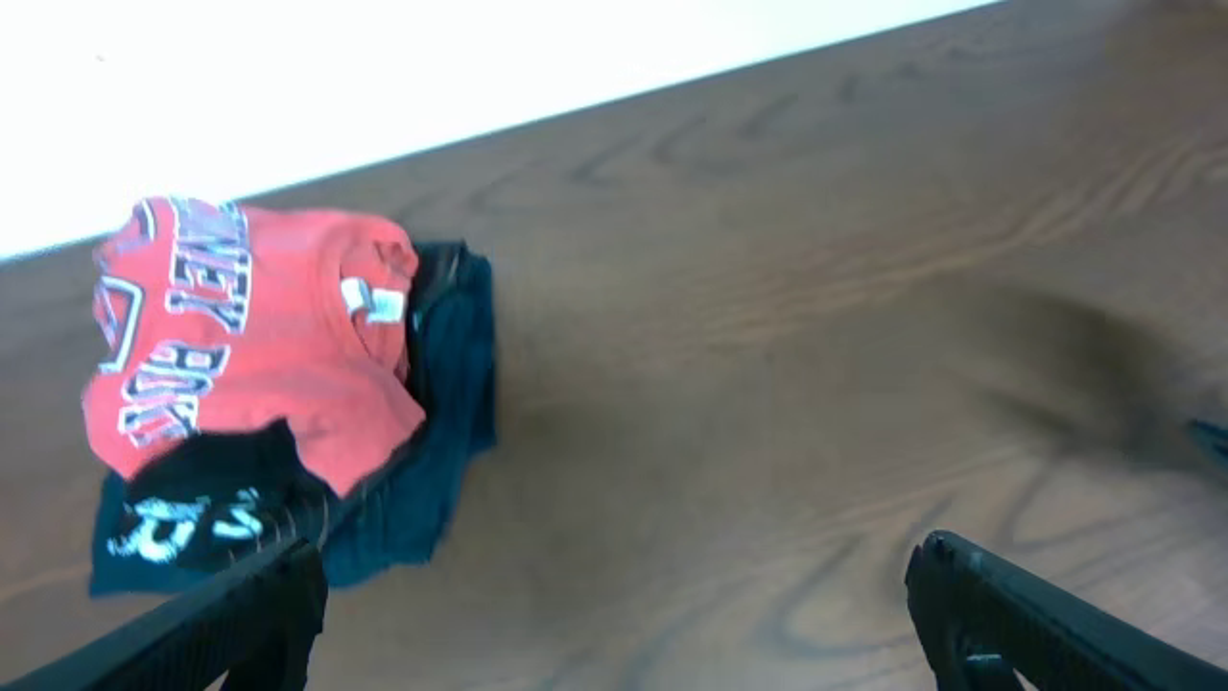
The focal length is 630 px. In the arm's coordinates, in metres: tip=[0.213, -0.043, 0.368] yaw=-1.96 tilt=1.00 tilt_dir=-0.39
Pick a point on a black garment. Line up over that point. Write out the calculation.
Black garment: at (233, 478)
Going straight down, the gripper lands at: (615, 688)
Error right in the picture: about -0.255 m
Error up in the picture: about 0.116 m
Picture right, in the arm's axes = (cos(yaw), sin(yaw)) = (cos(-1.96), sin(-1.96)) = (-0.379, -0.925)
Picture up, in the arm's axes = (-sin(yaw), cos(yaw)) = (0.925, -0.379)
Move = error right * picture right + error up * picture up = -0.255 * (-0.379, -0.925) + 0.116 * (0.925, -0.379) = (0.204, 0.192) m
Goal = tip + move = (0.213, -0.043) + (0.204, 0.192) = (0.417, 0.149) m
Length of the move = sqrt(0.204^2 + 0.192^2) = 0.280 m
Lined up to begin with (within 0.02 m)? 0.280 >= 0.02, so no
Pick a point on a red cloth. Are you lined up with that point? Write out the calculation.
Red cloth: at (244, 352)
Going straight down, the gripper lands at: (615, 688)
Error right in the picture: about -0.239 m
Error up in the picture: about 0.181 m
Picture right, in the arm's axes = (cos(yaw), sin(yaw)) = (cos(-1.96), sin(-1.96)) = (-0.379, -0.925)
Picture up, in the arm's axes = (-sin(yaw), cos(yaw)) = (0.925, -0.379)
Move = error right * picture right + error up * picture up = -0.239 * (-0.379, -0.925) + 0.181 * (0.925, -0.379) = (0.258, 0.152) m
Goal = tip + move = (0.213, -0.043) + (0.258, 0.152) = (0.471, 0.109) m
Length of the move = sqrt(0.258^2 + 0.152^2) = 0.299 m
Lined up (within 0.02 m)? 0.299 >= 0.02, so no
